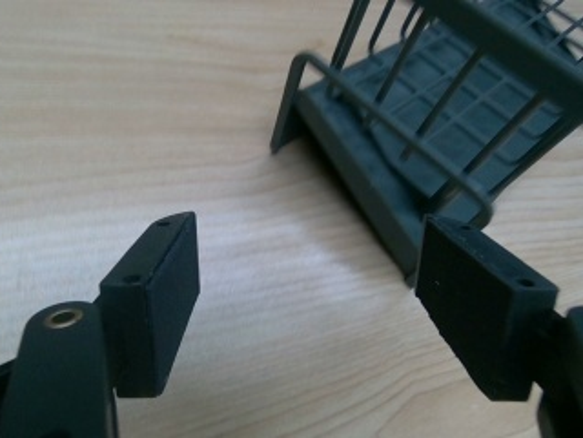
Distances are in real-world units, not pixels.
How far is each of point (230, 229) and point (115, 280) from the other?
10.2cm

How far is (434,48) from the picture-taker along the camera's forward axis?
22.5cm

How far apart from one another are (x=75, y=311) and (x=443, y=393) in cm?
14.4

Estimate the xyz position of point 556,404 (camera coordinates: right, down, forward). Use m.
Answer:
(0.042, 0.030, 0.065)

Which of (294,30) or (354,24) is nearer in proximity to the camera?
(354,24)

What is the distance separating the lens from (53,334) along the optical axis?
0.200 feet

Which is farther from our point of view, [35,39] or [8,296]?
[35,39]

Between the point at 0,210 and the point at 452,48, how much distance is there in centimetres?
24.1

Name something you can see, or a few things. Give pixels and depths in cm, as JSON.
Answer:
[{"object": "basket", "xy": [470, 101], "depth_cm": 20.7}]

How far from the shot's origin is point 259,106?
21.7 centimetres

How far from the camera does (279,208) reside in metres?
0.184

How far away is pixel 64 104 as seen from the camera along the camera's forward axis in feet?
0.602

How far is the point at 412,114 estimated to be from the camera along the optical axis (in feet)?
0.638

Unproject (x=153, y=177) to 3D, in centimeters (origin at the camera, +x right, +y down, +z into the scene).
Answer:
(-6.2, -1.8, 17.5)

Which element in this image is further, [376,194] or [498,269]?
[376,194]

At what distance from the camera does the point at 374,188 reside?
6.69 inches

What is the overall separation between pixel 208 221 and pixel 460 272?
113mm

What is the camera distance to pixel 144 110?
194 millimetres
